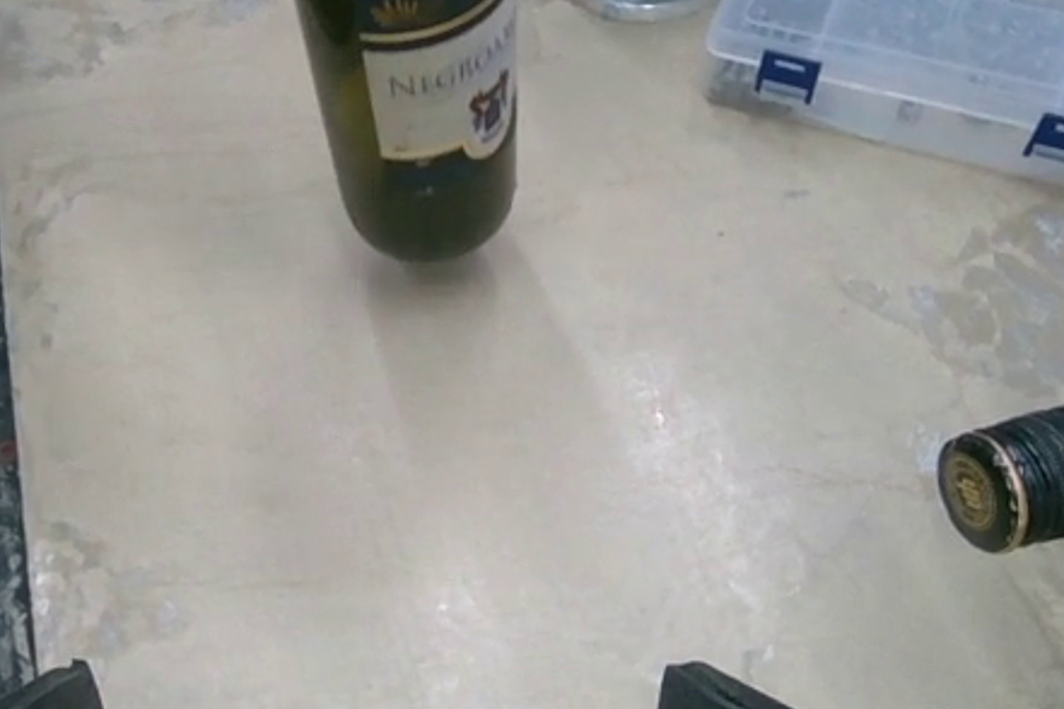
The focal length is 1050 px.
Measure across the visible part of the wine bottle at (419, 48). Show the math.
Real size ≈ 7.2 cm
Opposite edges: (307, 51), (514, 46)
Size in the image = √((514 - 307)² + (51 - 46)²) = 207 px
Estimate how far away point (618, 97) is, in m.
0.528
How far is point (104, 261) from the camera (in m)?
0.512
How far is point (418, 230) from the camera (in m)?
0.416
